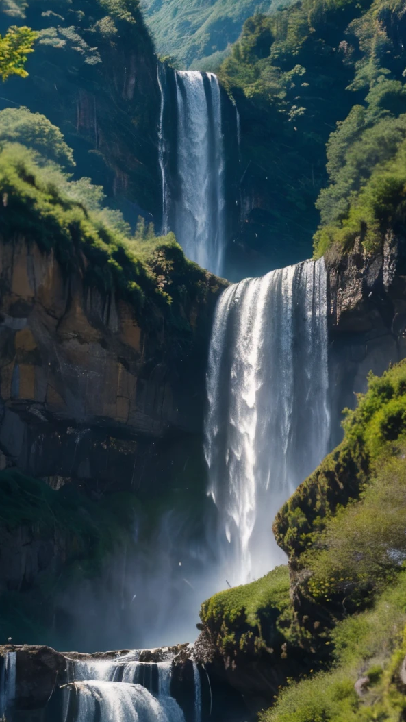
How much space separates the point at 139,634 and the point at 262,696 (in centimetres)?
1708

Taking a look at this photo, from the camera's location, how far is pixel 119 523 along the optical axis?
52369mm

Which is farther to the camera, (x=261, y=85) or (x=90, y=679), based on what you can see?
(x=261, y=85)

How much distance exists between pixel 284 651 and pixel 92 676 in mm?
7811

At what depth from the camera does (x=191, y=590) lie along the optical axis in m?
52.0

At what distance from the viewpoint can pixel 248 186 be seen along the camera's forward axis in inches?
2944

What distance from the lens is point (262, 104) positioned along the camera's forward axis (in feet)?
255

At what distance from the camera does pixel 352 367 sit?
153 ft

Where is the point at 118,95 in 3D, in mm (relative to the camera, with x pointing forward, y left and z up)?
(71861, 5965, 18501)

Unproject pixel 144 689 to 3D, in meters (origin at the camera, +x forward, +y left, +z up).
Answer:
(34.80, 2.17, -12.06)

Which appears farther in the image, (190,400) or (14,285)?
(190,400)

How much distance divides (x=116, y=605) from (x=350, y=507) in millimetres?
24219

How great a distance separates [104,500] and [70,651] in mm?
10691

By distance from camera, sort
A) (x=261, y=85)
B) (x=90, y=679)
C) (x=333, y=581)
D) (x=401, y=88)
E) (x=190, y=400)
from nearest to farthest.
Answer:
1. (x=333, y=581)
2. (x=90, y=679)
3. (x=190, y=400)
4. (x=401, y=88)
5. (x=261, y=85)

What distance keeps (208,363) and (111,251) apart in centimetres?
830

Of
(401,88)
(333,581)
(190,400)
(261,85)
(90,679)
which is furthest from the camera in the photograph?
(261,85)

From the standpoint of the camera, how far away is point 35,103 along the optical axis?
68262 millimetres

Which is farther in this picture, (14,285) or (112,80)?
(112,80)

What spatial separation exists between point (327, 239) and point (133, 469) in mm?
16682

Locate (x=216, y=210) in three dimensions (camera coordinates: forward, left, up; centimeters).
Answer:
(7374, -99, 1086)

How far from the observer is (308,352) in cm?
4793

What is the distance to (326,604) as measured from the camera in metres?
30.6

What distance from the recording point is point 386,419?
29.9 m
